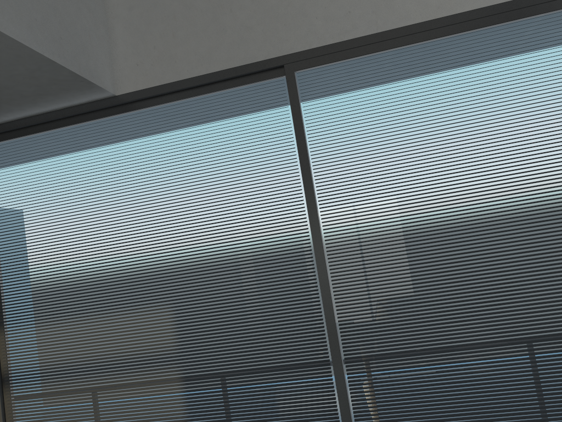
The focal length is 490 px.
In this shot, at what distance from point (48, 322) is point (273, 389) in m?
1.33

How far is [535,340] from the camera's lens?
7.34 ft

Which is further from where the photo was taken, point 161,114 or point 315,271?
point 161,114

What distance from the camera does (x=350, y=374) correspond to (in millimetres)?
2389

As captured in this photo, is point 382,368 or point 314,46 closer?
point 382,368

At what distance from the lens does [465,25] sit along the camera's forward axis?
2.39 metres

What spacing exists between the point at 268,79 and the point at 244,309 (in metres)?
1.22

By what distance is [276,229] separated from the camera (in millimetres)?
2547

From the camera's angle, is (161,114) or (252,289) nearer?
(252,289)

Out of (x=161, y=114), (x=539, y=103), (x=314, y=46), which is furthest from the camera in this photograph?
(x=161, y=114)

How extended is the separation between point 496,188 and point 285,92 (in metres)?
1.16

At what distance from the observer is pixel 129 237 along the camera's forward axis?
272 centimetres

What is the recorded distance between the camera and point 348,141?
2.47 metres

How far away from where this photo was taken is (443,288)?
2.33 m

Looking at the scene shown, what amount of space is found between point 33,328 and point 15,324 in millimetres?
124

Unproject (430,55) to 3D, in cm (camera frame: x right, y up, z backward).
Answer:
(74, 77, -242)

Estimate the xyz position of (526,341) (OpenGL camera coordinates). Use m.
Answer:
(1.13, -0.60, -2.24)

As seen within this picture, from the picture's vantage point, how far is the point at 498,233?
90.5 inches

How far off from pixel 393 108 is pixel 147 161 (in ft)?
4.46

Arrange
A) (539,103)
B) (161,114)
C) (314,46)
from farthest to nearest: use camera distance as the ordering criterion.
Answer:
(161,114) → (314,46) → (539,103)

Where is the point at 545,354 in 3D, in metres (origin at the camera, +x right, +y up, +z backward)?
(1.21, -0.65, -2.22)

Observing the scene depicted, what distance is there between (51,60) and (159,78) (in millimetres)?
614

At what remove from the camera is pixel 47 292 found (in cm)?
277
